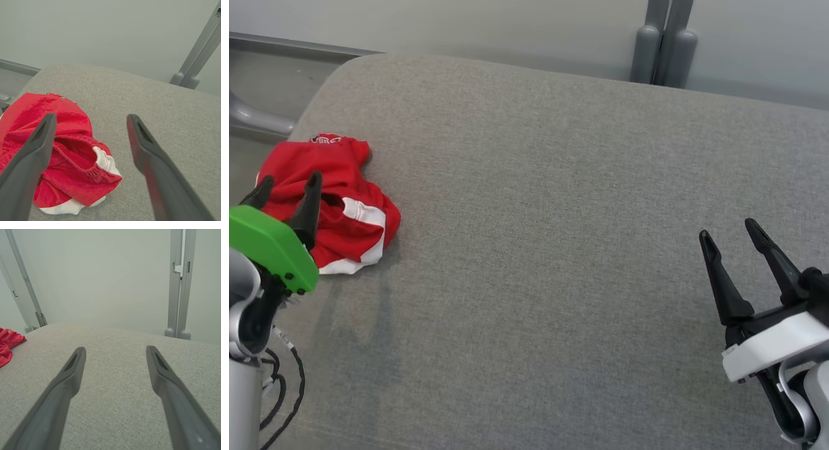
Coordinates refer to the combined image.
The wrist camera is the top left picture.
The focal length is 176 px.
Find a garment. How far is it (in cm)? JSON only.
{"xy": [67, 155], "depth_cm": 19.3}
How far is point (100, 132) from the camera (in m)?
0.315
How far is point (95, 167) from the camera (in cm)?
17.5
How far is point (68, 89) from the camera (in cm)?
39.1
